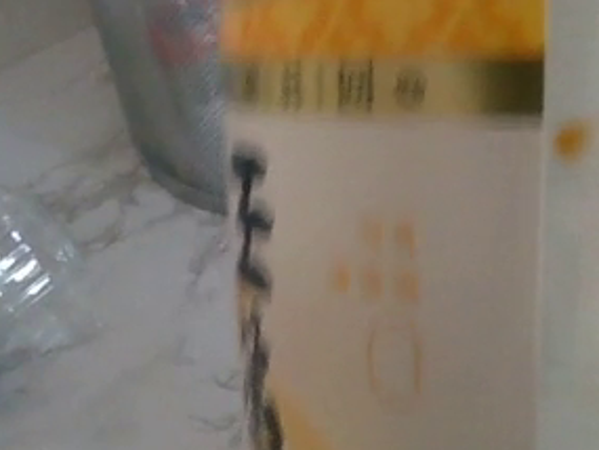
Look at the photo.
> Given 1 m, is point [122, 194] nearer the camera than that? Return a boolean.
true
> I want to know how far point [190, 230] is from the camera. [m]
Its depth is about 0.515 m.
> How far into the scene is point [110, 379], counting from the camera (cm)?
44.4 cm.
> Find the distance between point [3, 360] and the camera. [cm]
I'd estimate 45.5 cm.
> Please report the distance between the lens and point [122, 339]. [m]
Close to 0.462 m.
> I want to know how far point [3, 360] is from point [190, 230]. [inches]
My estimate is 5.2 in.
